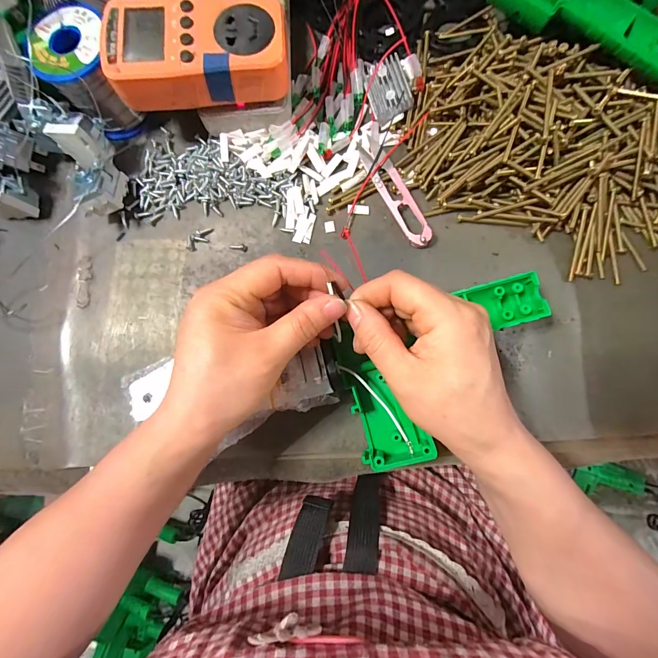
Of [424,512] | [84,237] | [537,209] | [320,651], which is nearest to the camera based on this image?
[320,651]

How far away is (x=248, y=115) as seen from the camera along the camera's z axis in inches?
10.46

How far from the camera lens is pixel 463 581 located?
0.27m

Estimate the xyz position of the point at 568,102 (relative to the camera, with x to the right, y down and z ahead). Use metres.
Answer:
(0.178, -0.169, 0.243)

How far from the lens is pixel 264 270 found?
17.4cm

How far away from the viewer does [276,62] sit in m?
0.23

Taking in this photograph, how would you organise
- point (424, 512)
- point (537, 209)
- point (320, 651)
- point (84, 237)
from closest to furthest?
point (320, 651)
point (537, 209)
point (84, 237)
point (424, 512)

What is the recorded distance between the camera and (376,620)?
0.703 feet

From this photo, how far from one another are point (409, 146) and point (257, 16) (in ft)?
0.47

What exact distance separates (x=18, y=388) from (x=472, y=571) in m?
0.40

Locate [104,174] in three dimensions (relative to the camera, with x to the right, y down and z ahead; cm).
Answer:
(-18.0, -12.5, 26.4)

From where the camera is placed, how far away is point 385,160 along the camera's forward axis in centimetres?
27.1

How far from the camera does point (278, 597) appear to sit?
0.24m

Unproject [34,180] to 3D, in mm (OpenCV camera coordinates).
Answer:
(-262, -132, 291)

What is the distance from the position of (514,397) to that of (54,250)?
1.294 ft

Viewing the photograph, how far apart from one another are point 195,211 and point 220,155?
5.2 centimetres

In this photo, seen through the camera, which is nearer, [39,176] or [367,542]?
[367,542]

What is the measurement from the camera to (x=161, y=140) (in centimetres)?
29.2

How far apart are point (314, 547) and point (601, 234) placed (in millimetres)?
329

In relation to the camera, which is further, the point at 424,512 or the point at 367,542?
the point at 424,512

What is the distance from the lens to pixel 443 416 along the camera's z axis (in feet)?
0.56

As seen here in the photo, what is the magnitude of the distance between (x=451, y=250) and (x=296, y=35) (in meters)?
0.25

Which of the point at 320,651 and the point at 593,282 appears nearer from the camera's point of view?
the point at 320,651
